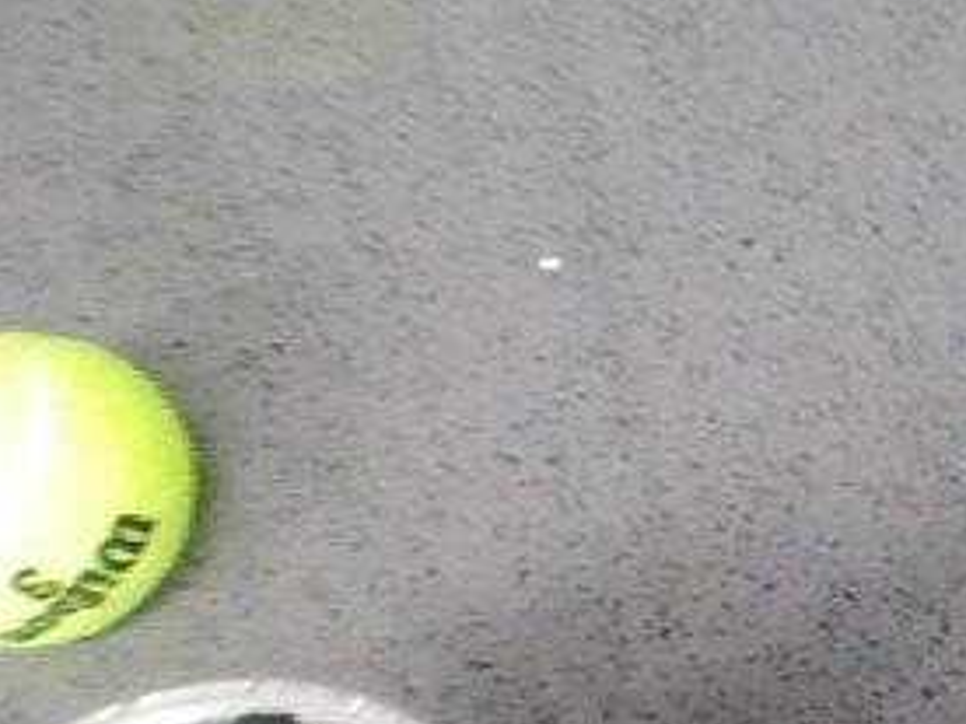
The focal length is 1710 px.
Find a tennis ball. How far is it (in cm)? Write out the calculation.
Pixel: (22, 473)
Edges: (21, 334), (21, 645)
Apparent size = 645 - 334 = 311 px
Real size: about 6.5 cm
Distance = focal length * real size / apparent size = 1710 * 6.5 / 311 = 35.7 cm
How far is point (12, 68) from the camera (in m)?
0.46
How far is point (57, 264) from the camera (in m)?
0.43
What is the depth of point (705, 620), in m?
0.39
